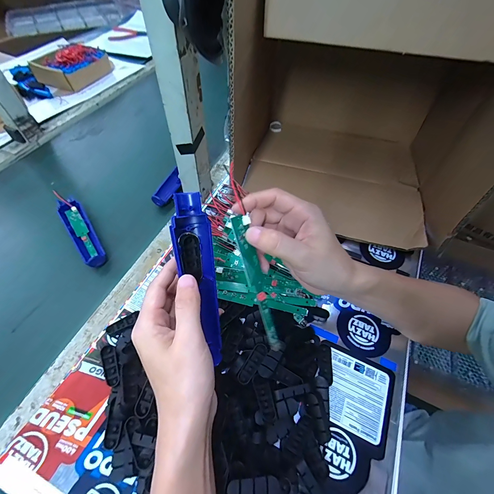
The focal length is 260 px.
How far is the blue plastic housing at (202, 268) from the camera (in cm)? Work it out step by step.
Edge pixels: (189, 193), (214, 366)
Physical size ≈ 17.7 cm
Size in pixels = √((214 − 189)² + (366 − 193)²) = 175 px
Depth = focal length × physical size / size in pixels = 260 × 17.7 / 175 = 26.3 cm
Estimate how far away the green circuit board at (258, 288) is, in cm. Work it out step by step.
Edge pixels: (238, 215), (277, 350)
Physical size ≈ 13.9 cm
Size in pixels = √((277 − 238)² + (350 − 215)²) = 141 px
Depth = focal length × physical size / size in pixels = 260 × 13.9 / 141 = 25.6 cm
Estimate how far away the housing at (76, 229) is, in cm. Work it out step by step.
Edge pixels: (56, 191), (97, 267)
Physical size ≈ 15.2 cm
Size in pixels = √((97 − 56)² + (267 − 191)²) = 86 px
Depth = focal length × physical size / size in pixels = 260 × 15.2 / 86 = 46.0 cm
